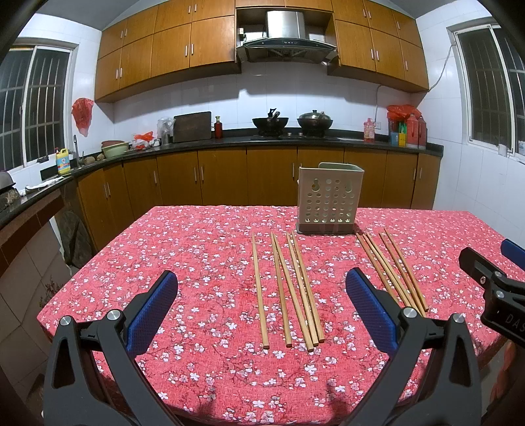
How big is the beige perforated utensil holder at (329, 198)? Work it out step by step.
True span: about 16.0 cm
Edges: (328, 234), (332, 162)
Span in the image = sqrt((332 - 328)^2 + (234 - 162)^2) = 72 px
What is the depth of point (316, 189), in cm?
39.2
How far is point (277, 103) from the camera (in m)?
1.832
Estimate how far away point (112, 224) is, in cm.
137.2
